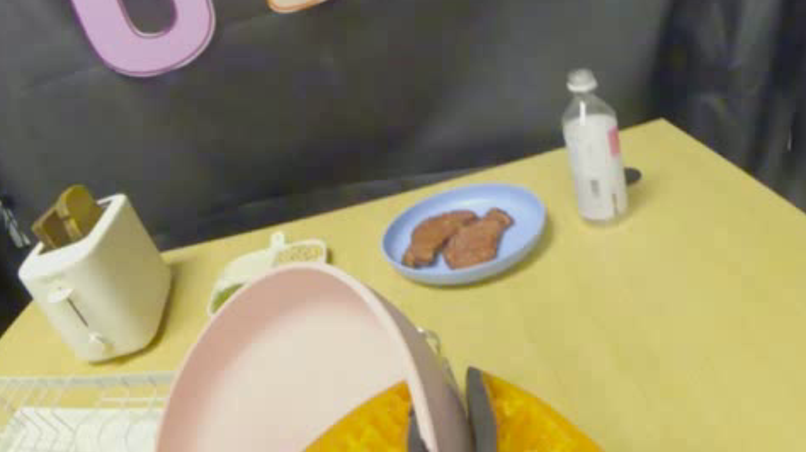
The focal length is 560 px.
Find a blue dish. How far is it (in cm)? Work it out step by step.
Location: (490, 196)
Edges: (387, 256), (544, 213)
Span in pixels = sqrt((544 - 387)^2 + (256 - 213)^2) = 163 px
True span ≈ 19.7 cm
Depth = focal length * true span / span in pixels = 560 * 19.7 / 163 = 67.7 cm
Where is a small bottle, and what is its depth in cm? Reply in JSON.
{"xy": [589, 119], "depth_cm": 57.1}
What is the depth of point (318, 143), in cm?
93.4
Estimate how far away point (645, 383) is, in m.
0.405
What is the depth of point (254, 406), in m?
0.219
